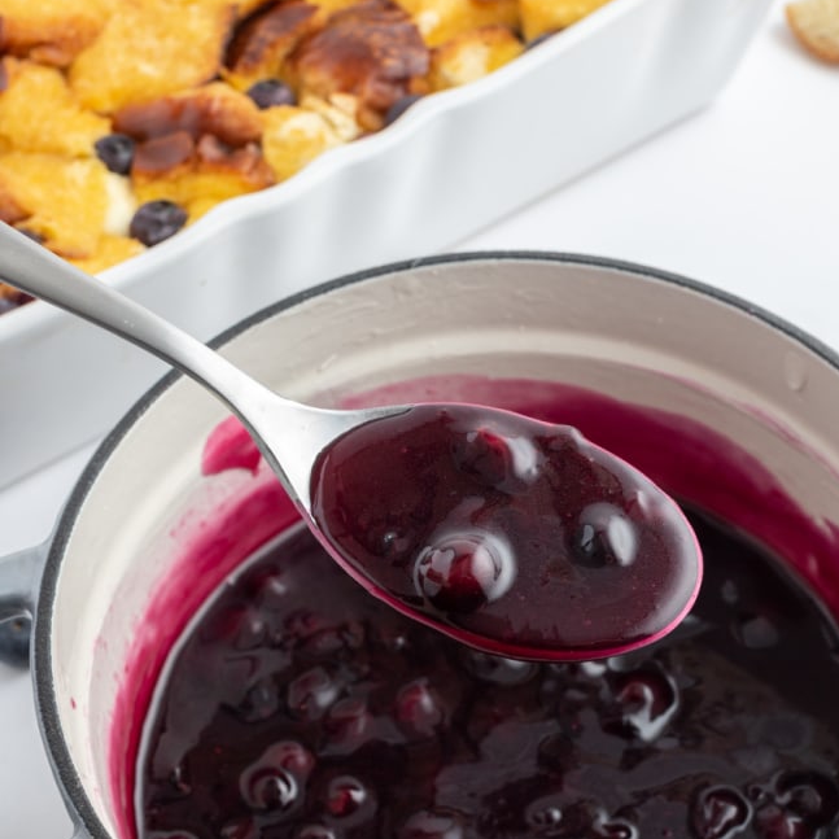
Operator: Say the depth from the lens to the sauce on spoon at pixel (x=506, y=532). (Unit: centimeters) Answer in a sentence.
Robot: The sauce on spoon at pixel (x=506, y=532) lies at roughly 48.3 centimeters from the camera.
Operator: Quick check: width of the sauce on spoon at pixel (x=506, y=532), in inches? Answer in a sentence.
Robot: The sauce on spoon at pixel (x=506, y=532) is approximately 1.7 inches in width.
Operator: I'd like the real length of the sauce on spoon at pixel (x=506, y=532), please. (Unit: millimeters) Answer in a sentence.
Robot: The object referred to as the sauce on spoon at pixel (x=506, y=532) is roughly 74 millimeters long.
